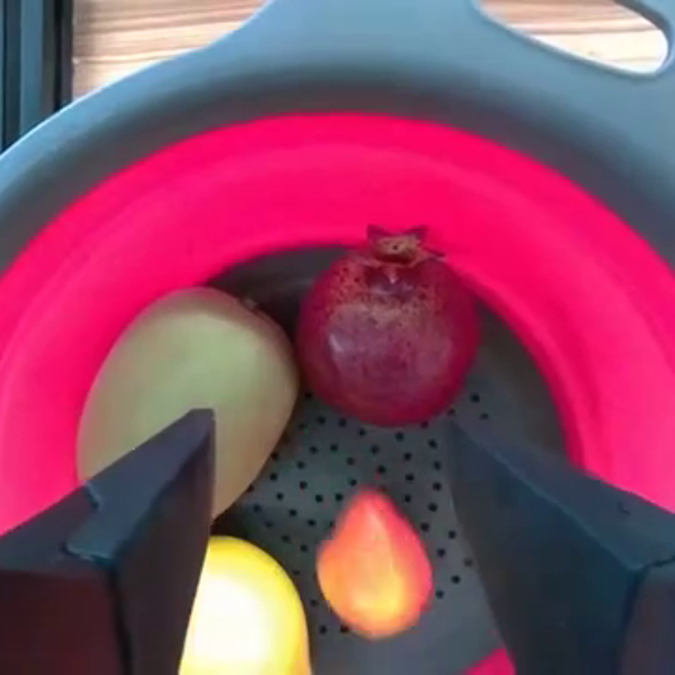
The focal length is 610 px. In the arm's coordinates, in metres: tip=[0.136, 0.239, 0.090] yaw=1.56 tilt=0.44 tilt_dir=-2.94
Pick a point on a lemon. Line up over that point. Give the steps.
Lemon: at (233, 608)
Where the gripper would land: (333, 424)
Offset right in the image ≈ -0.026 m
Offset up in the image ≈ -0.048 m
Image right, in the arm's axes = (cos(yaw), sin(yaw)) = (cos(1.56), sin(1.56)) = (0.011, 1.000)
Image up, in the arm's axes = (-sin(yaw), cos(yaw)) = (-1.000, 0.011)
Move = offset right × image right + offset up × image up = -0.026 × (0.011, 1.000) + (-0.048) × (-1.000, 0.011) = (0.048, -0.027) m
New position = tip + move = (0.136, 0.239) + (0.048, -0.027) = (0.184, 0.212) m
Distance to move = √(0.048² + (-0.027)²) = 0.055 m
Lined up before the move (within 0.02 m)? 0.055 ≥ 0.02, so no
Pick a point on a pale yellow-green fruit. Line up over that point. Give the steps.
Pale yellow-green fruit: at (186, 383)
Where the gripper would land: (333, 424)
Offset right in the image ≈ -0.037 m
Offset up in the image ≈ 0.012 m
Image right, in the arm's axes = (cos(yaw), sin(yaw)) = (cos(1.56), sin(1.56)) = (0.011, 1.000)
Image up, in the arm's axes = (-sin(yaw), cos(yaw)) = (-1.000, 0.011)
Move = offset right × image right + offset up × image up = -0.037 × (0.011, 1.000) + 0.012 × (-1.000, 0.011) = (-0.012, -0.037) m
New position = tip + move = (0.136, 0.239) + (-0.012, -0.037) = (0.124, 0.202) m
Distance to move = √((-0.012)² + (-0.037)²) = 0.039 m
Lined up before the move (within 0.02 m)? 0.039 ≥ 0.02, so no
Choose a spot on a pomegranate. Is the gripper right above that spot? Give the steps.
Pomegranate: at (387, 342)
Where the gripper would land: (333, 424)
Offset right in the image ≈ 0.014 m
Offset up in the image ≈ 0.022 m
Image right, in the arm's axes = (cos(yaw), sin(yaw)) = (cos(1.56), sin(1.56)) = (0.011, 1.000)
Image up, in the arm's axes = (-sin(yaw), cos(yaw)) = (-1.000, 0.011)
Move = offset right × image right + offset up × image up = 0.014 × (0.011, 1.000) + 0.022 × (-1.000, 0.011) = (-0.022, 0.014) m
New position = tip + move = (0.136, 0.239) + (-0.022, 0.014) = (0.114, 0.253) m
Distance to move = √((-0.022)² + 0.014²) = 0.026 m
Lined up (within 0.02 m)? 0.026 ≥ 0.02, so no
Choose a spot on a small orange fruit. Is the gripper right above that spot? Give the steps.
Small orange fruit: at (374, 561)
Where the gripper would land: (333, 424)
Offset right in the image ≈ 0.011 m
Offset up in the image ≈ -0.038 m
Image right, in the arm's axes = (cos(yaw), sin(yaw)) = (cos(1.56), sin(1.56)) = (0.011, 1.000)
Image up, in the arm's axes = (-sin(yaw), cos(yaw)) = (-1.000, 0.011)
Move = offset right × image right + offset up × image up = 0.011 × (0.011, 1.000) + (-0.038) × (-1.000, 0.011) = (0.038, 0.011) m
New position = tip + move = (0.136, 0.239) + (0.038, 0.011) = (0.174, 0.250) m
Distance to move = √(0.038² + 0.011²) = 0.040 m
Lined up (within 0.02 m)? 0.040 ≥ 0.02, so no
